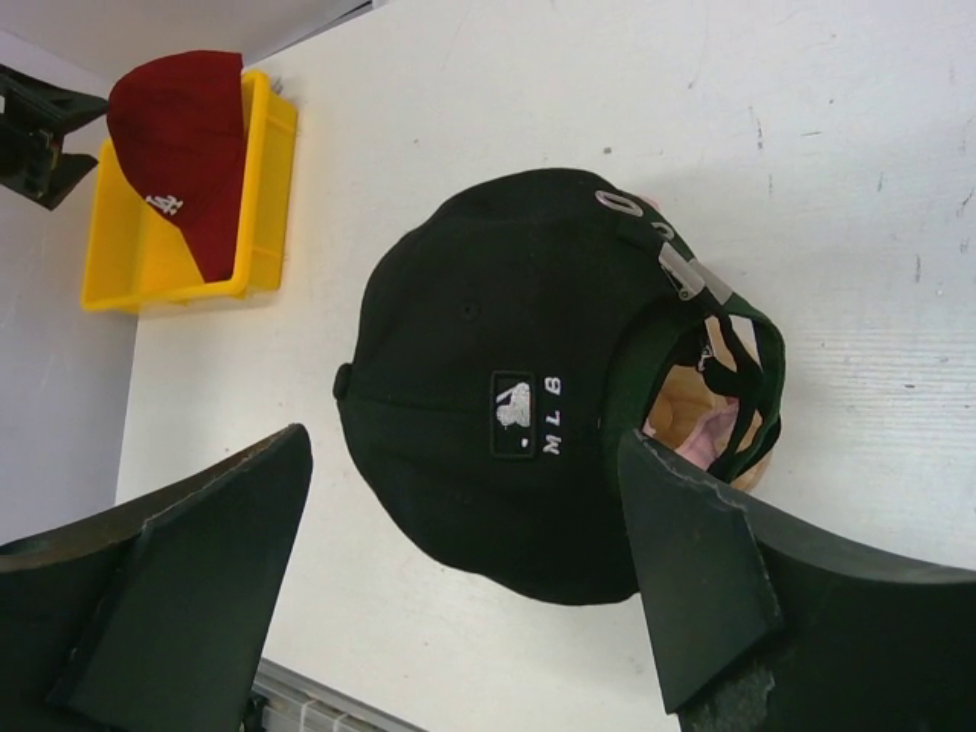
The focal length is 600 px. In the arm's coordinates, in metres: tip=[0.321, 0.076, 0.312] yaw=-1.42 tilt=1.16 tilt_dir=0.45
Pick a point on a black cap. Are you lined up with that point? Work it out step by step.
Black cap: pixel (526, 321)
Where the gripper would land if lowered vertically: (579, 455)
Gap right in the picture: about -0.012 m
Gap up in the picture: about 0.045 m
Picture right, in the arm's axes = (cos(yaw), sin(yaw)) = (cos(-1.42), sin(-1.42)) = (0.150, -0.989)
Picture up, in the arm's axes = (-sin(yaw), cos(yaw)) = (0.989, 0.150)
Move = gap right * picture right + gap up * picture up = -0.012 * (0.150, -0.989) + 0.045 * (0.989, 0.150) = (0.043, 0.019) m
Target = tip + move = (0.321, 0.076) + (0.043, 0.019) = (0.364, 0.095) m
Length of the move = sqrt(0.043^2 + 0.019^2) = 0.047 m
Lined up (within 0.02 m)? 0.047 >= 0.02, so no
